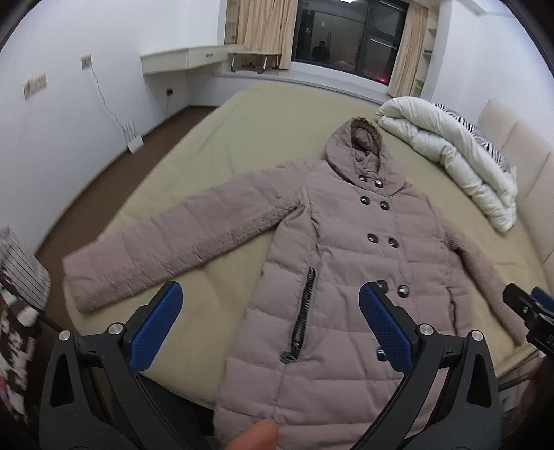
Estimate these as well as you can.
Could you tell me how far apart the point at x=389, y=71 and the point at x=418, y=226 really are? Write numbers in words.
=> Three hundred sixty-eight centimetres
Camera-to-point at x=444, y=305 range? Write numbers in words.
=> Twenty-seven centimetres
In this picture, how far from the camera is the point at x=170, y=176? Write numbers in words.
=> Fifty-one centimetres
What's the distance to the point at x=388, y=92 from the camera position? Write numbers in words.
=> Two hundred sixty-seven centimetres
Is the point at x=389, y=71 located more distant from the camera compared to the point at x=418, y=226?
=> Yes
